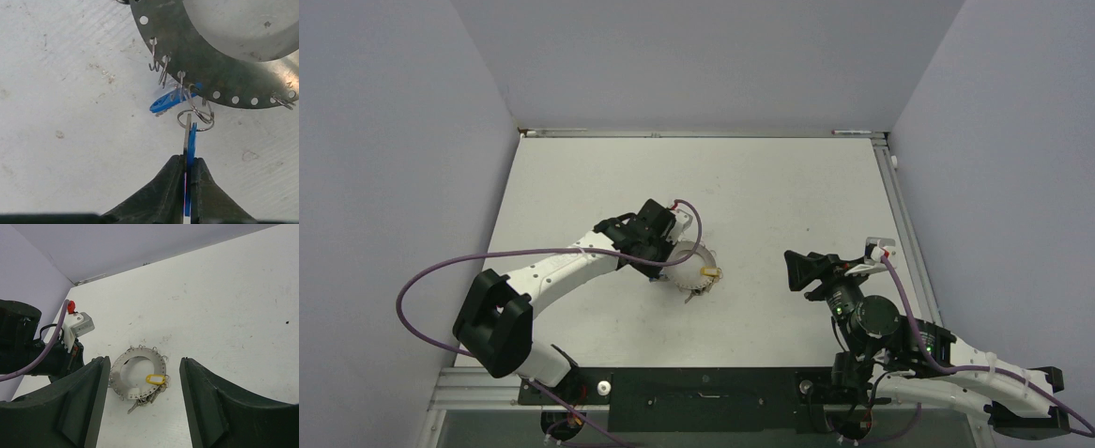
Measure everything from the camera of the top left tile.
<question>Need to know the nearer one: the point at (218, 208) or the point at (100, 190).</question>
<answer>The point at (218, 208).</answer>
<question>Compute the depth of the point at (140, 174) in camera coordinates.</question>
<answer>Looks like 9.5 inches.</answer>
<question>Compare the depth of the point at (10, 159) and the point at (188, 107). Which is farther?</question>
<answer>The point at (10, 159) is further away.</answer>
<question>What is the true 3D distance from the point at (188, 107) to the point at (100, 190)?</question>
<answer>4.1 inches</answer>
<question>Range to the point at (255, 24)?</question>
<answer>7.3 inches.</answer>
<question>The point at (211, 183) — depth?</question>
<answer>Looks like 4.1 inches.</answer>
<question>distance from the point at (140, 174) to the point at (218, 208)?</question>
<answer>About 6.5 inches apart.</answer>
